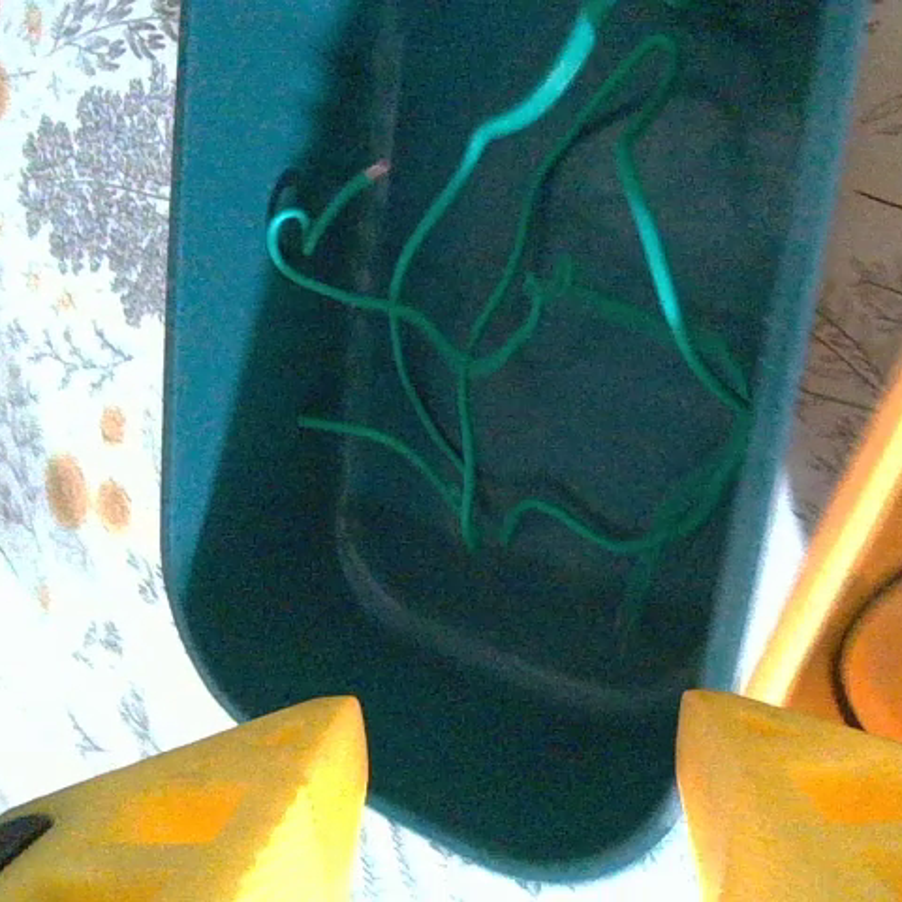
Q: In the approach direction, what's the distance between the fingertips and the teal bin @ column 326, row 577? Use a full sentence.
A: Moving straight along its axis, the tool tip reaches the level of the teal bin after 0.137 m.
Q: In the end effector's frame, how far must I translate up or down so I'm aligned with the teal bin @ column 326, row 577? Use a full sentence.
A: For the arm to point straight at the teal bin @ column 326, row 577, its up/down shift in the tool frame is 0.072 m down.
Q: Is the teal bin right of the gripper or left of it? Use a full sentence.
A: The teal bin lies to the gripper's left.
